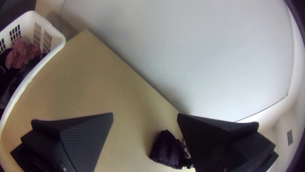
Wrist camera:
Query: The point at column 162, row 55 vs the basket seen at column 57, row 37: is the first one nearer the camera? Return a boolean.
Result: False
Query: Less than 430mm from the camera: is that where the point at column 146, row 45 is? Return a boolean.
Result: False
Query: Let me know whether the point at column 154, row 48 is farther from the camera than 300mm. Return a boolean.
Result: True
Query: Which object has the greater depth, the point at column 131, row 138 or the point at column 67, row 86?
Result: The point at column 131, row 138.
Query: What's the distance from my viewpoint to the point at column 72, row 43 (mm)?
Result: 379mm.
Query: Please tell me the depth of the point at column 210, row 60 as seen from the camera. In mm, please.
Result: 540mm.
